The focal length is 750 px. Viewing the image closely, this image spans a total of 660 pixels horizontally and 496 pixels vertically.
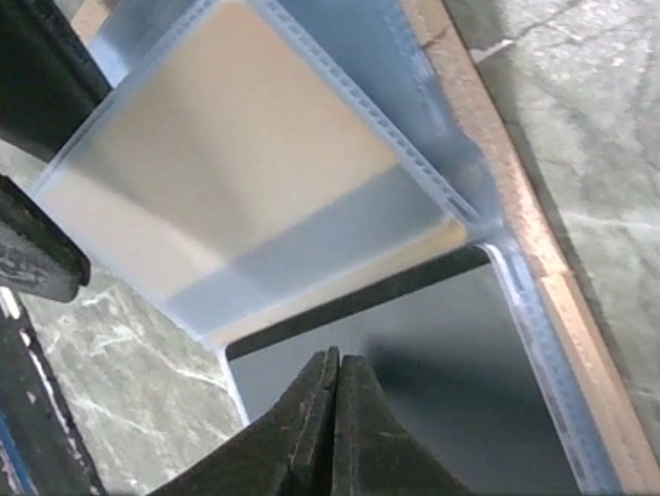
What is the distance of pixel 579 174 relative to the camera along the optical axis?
0.386 ft

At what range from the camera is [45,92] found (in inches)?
5.81

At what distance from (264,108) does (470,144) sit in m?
0.04

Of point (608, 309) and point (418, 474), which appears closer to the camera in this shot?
point (418, 474)

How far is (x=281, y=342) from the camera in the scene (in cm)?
16.9

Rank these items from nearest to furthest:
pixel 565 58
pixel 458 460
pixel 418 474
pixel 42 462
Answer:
pixel 418 474 < pixel 565 58 < pixel 458 460 < pixel 42 462

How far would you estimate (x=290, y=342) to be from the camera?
0.548 ft

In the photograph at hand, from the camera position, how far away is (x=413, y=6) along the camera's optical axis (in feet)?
0.42

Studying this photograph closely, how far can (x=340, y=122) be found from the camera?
0.13 m

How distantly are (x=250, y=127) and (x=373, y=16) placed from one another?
2.9cm

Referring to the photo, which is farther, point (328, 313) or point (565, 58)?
point (328, 313)

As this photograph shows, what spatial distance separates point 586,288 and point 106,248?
10.4cm

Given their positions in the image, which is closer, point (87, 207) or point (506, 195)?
point (506, 195)

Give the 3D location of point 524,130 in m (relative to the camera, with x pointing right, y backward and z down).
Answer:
(0.032, -0.122, -0.019)

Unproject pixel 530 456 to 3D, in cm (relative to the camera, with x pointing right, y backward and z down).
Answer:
(3.6, -13.2, 3.7)

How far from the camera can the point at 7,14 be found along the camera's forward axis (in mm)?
137

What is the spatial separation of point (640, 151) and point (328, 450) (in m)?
0.06

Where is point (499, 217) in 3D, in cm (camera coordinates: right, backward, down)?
(2.9, -12.7, -0.5)

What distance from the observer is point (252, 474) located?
84 millimetres

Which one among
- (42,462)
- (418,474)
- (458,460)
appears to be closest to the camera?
(418,474)

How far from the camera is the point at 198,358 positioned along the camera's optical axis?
0.21m

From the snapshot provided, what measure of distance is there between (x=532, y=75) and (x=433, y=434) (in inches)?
2.76
